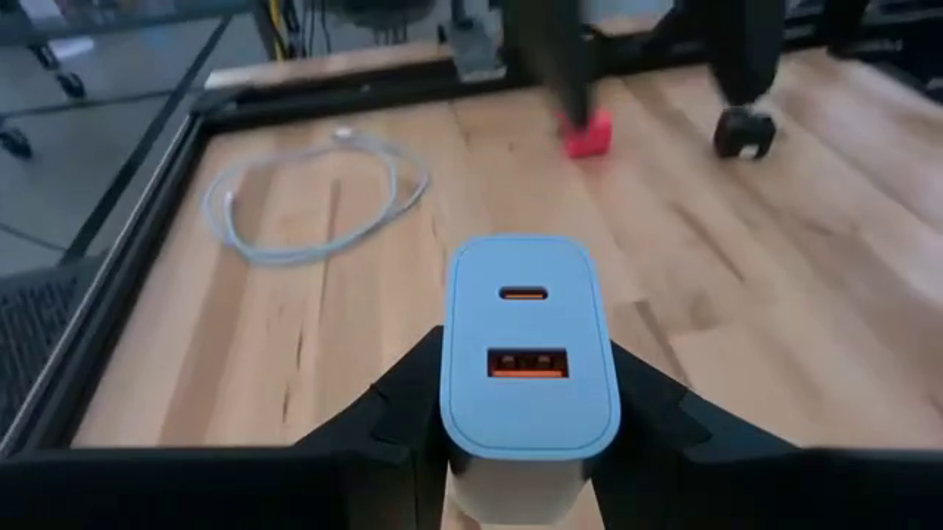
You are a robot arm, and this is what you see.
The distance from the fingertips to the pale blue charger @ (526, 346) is 31 mm.
